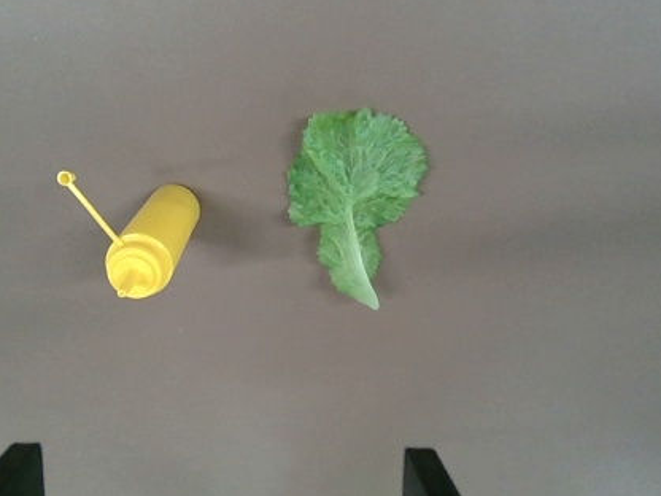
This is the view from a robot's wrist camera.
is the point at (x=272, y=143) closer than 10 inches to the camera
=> no
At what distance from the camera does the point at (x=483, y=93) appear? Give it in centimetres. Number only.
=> 52.8
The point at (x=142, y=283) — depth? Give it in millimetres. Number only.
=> 405
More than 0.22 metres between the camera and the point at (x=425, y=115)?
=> yes
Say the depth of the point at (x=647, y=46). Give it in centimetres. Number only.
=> 52.2
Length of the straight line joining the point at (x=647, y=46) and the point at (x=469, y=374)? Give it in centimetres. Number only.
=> 32.9
